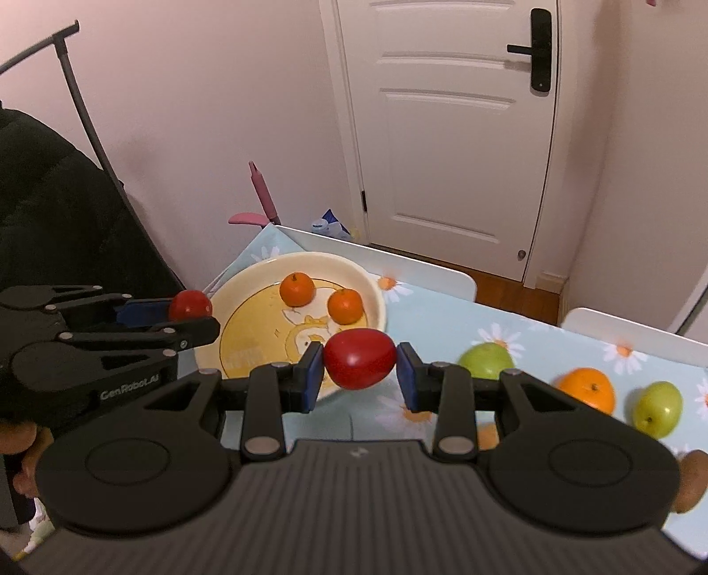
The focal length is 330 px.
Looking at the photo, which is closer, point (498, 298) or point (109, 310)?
point (109, 310)

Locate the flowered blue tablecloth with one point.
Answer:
[443, 319]

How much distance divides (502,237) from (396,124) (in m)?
0.612

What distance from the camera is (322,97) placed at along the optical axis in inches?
44.17

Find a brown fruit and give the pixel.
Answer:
(690, 480)

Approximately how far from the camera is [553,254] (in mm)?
1158

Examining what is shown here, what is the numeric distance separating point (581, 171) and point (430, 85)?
0.596 metres

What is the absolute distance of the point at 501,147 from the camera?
100.2 cm

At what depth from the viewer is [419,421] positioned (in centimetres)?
25.8

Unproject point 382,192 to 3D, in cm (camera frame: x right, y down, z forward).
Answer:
(10.8, -34.7, 141.0)

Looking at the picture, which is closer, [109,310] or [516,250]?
[109,310]

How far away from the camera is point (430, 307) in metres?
0.348

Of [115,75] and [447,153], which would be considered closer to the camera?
[115,75]

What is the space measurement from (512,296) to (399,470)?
1405 millimetres

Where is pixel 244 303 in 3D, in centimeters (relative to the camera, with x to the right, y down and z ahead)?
(-13.6, 3.7, 37.7)

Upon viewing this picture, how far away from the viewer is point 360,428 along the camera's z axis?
26.1cm

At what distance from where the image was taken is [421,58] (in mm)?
932

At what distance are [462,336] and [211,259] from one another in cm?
80.0

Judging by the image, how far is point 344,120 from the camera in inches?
48.65
